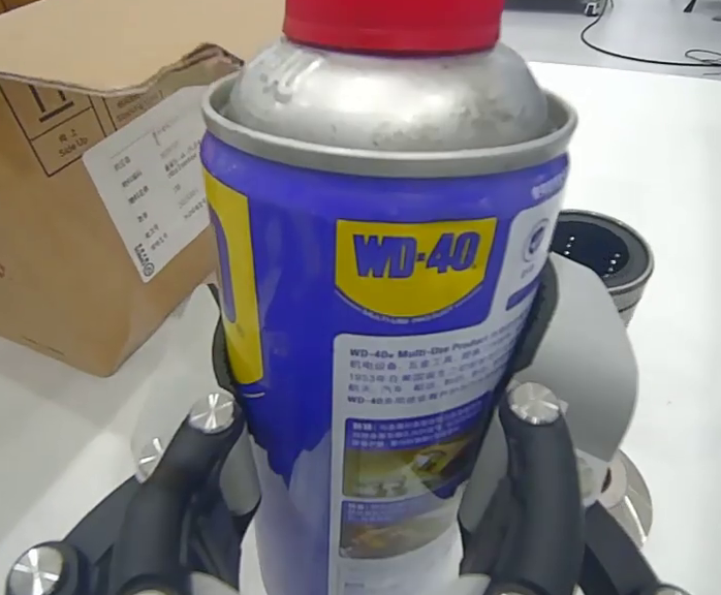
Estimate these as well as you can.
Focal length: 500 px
**Question:** What is the Euclidean distance between the upright spray can at (379, 227) and the point at (124, 341)?
1: 223 millimetres
2: 103 millimetres
**Answer:** 1

**Question:** If you measured from the camera, how much farther would the point at (621, 101) be than the point at (288, 362)?
1: 553 millimetres
2: 351 millimetres
**Answer:** 2

**Question:** how far apart the point at (288, 362) and the point at (164, 305)
1: 442 millimetres
2: 144 millimetres
3: 210 millimetres
4: 304 millimetres
**Answer:** 3

**Question:** Let me know the depth of the upright spray can at (379, 227).
1: 36 millimetres
2: 67 millimetres
3: 124 millimetres
**Answer:** 2

**Question:** Which one is less deep in the scene, the point at (525, 22) or the point at (164, 305)?
1: the point at (525, 22)
2: the point at (164, 305)
**Answer:** 2

**Question:** How far is the point at (124, 341) beyond the point at (506, 379) as seen from the camera?
1: 153 millimetres
2: 82 millimetres
**Answer:** 1

**Question:** Need depth of the point at (563, 359) from the camera.
1: 299 millimetres
2: 201 millimetres
3: 135 millimetres
4: 90 millimetres
**Answer:** 4

